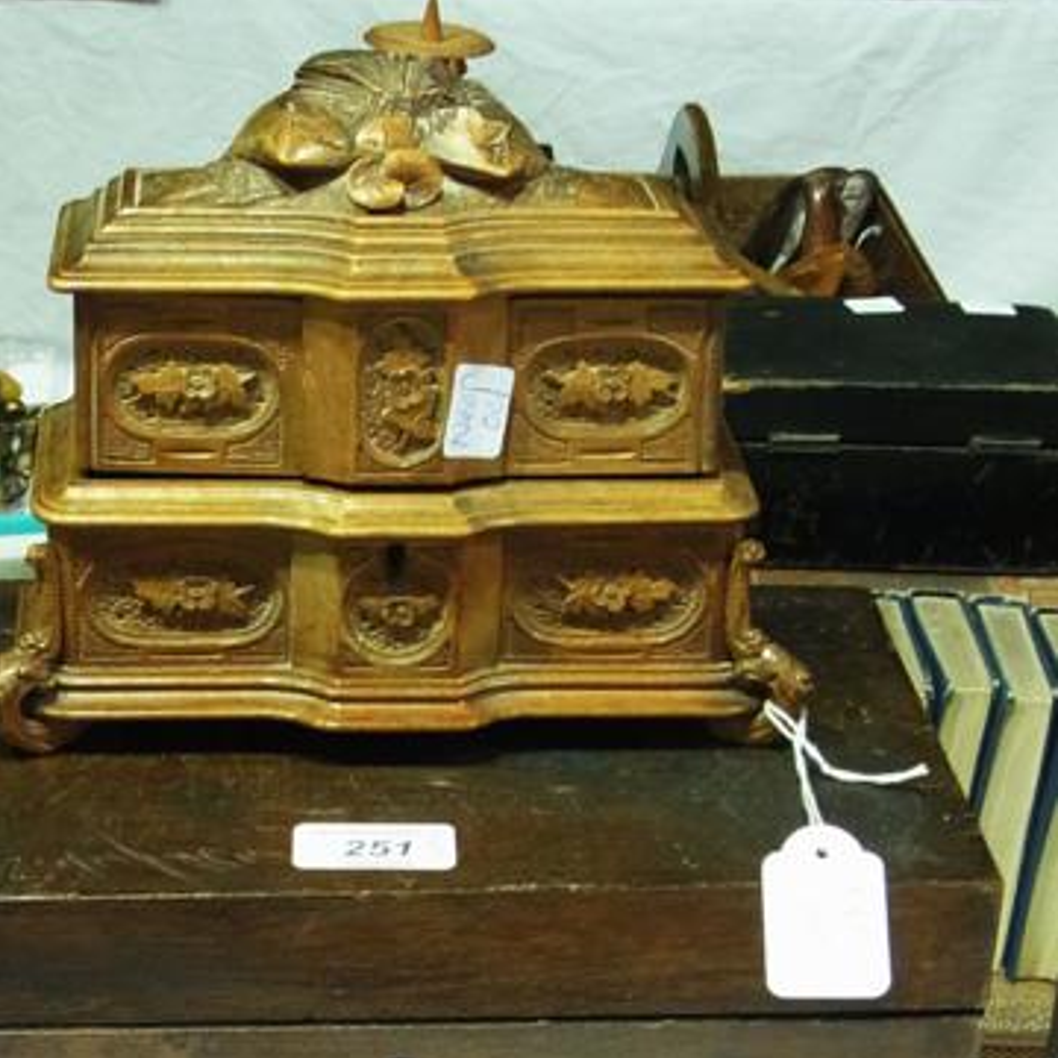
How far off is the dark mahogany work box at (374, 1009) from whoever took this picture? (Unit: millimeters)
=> 1083 millimetres from the camera.
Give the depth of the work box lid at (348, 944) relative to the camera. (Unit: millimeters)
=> Estimated at 1075 millimetres.
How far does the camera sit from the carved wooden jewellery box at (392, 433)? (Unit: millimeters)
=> Approximately 1074 millimetres.
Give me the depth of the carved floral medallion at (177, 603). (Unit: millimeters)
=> Estimated at 1104 millimetres.
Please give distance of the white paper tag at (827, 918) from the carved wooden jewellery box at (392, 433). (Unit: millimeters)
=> Roughly 165 millimetres in a straight line.
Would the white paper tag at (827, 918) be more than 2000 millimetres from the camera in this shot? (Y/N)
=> N
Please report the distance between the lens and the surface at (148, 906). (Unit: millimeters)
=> It's roughly 1068 millimetres from the lens.
